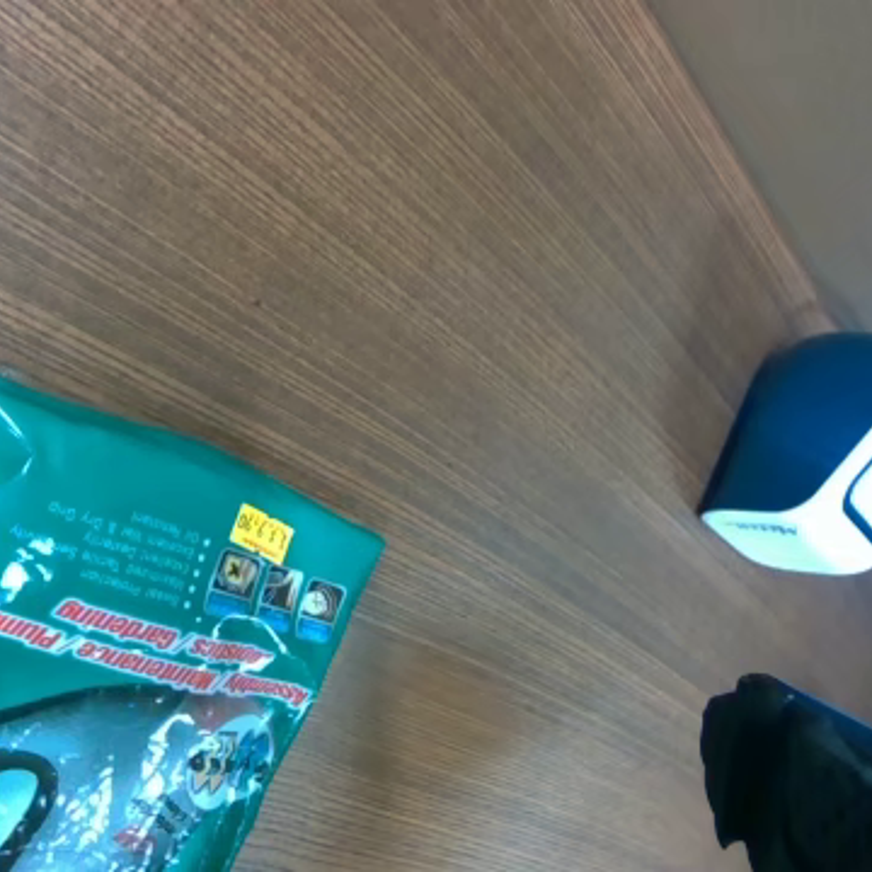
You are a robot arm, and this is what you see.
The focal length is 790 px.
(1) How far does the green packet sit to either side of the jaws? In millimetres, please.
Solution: left: 61
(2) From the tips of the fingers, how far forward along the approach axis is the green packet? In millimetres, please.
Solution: 107
